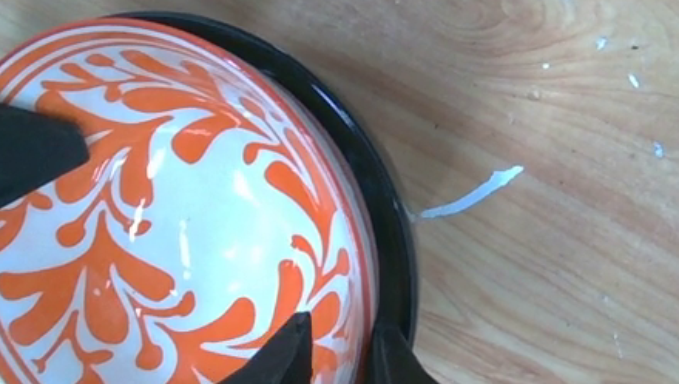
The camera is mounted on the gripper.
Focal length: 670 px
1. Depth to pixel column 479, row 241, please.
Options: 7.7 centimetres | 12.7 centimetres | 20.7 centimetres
20.7 centimetres
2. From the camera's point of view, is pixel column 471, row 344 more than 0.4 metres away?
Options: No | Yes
No
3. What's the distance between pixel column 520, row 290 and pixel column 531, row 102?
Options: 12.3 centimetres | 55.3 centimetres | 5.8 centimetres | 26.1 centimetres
5.8 centimetres
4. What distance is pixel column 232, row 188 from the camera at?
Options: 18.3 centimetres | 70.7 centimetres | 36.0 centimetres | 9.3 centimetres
18.3 centimetres
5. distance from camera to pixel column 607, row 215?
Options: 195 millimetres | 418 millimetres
195 millimetres
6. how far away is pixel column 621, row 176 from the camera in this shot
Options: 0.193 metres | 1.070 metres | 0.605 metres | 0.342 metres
0.193 metres
